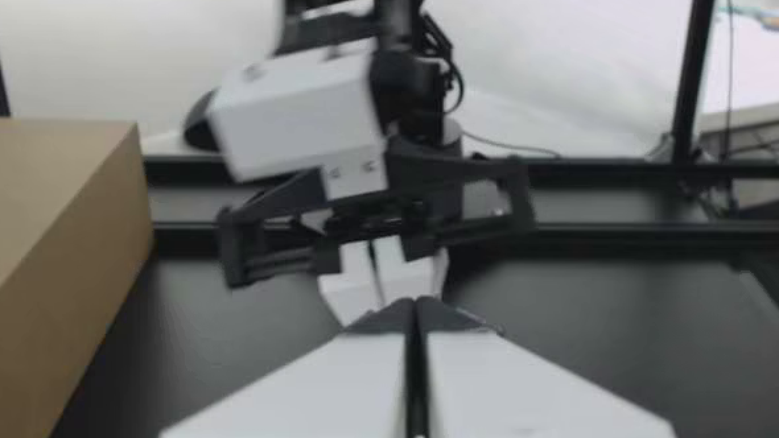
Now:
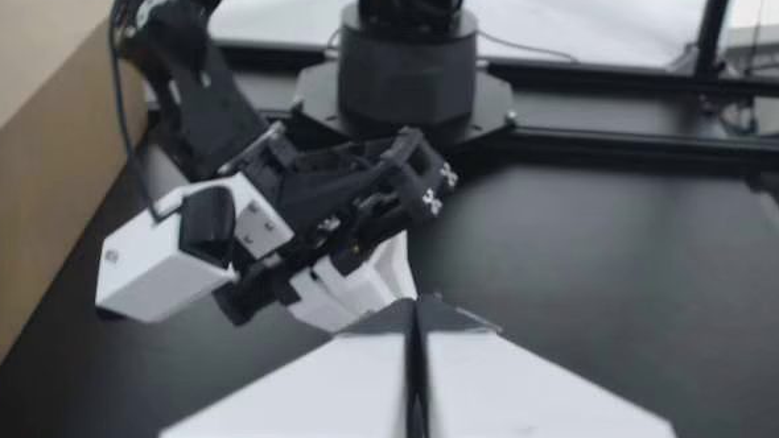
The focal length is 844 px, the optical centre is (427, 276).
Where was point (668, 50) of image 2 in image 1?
[646, 141]
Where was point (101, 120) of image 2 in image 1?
[114, 240]
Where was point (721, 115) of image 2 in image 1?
[701, 199]
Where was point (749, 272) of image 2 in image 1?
[736, 349]
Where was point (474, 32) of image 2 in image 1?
[459, 136]
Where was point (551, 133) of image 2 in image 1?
[539, 227]
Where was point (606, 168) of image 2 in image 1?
[594, 256]
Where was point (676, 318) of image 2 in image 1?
[668, 397]
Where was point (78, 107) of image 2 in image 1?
[94, 230]
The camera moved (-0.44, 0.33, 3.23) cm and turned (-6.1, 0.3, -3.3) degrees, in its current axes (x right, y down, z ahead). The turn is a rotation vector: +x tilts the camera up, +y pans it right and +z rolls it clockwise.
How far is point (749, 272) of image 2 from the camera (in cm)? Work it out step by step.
Same point in image 1: (736, 349)
Lens distortion: small
Corrected for the turn = (736, 349) rotated by (6.1, -0.3, 3.3) degrees = (727, 276)
Shift in x = 727 - 749 = -22 px
Pixels from centre = 727 - 427 = 300 px
Depth = (focal length · move right - pixels from centre · move ahead) / shift = (844 · (-0.44) - 300 · 3.23) / (-22) = (-371.36 - 969) / (-22) = -1340.36 / (-22) = 60.9 cm
